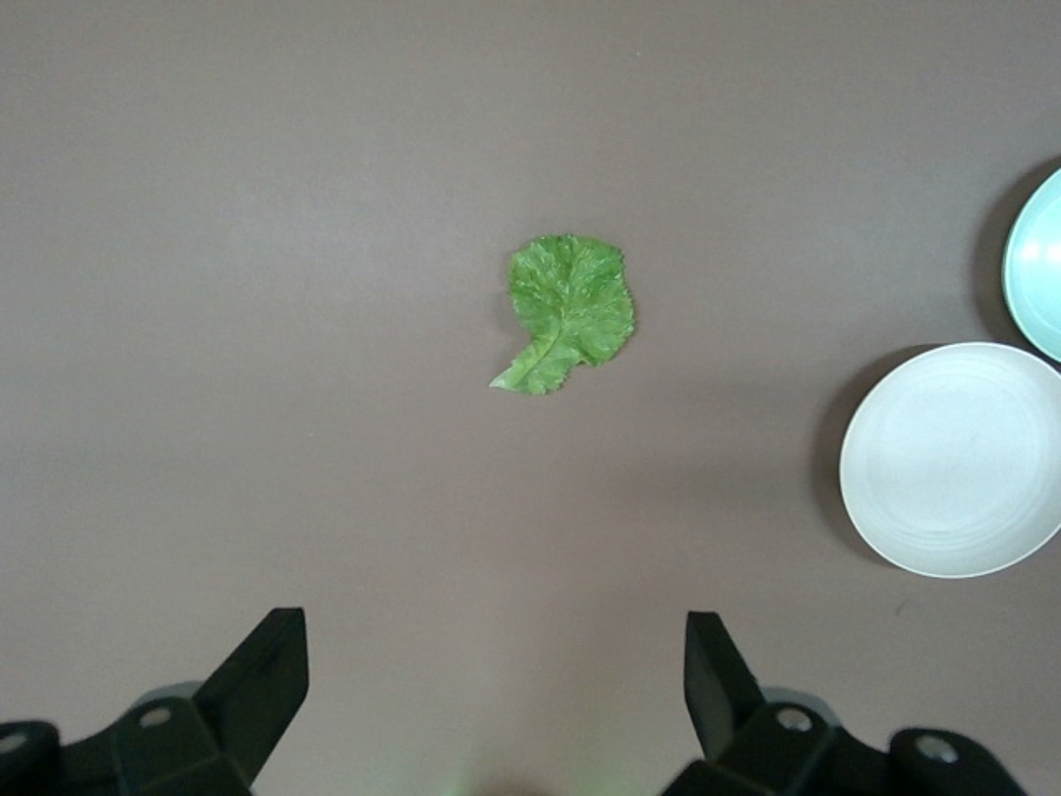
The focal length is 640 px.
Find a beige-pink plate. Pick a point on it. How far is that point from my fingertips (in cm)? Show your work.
Where the fingertips would meet: at (495, 648), depth ≈ 16.4 cm
Beige-pink plate: at (950, 461), depth ≈ 60.0 cm
Forward = object depth - fingertip depth = 60.0 - 16.4 = 43.6 cm
Right of the fingertips ≈ 40.1 cm
Down from the fingertips ≈ -0.9 cm
Straight-line distance = √(forward² + right² + down²) = √(43.6² + 40.1² + (-0.9)²) = 59.2 cm
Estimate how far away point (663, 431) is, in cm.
61.9
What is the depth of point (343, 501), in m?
0.642
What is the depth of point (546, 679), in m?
0.663
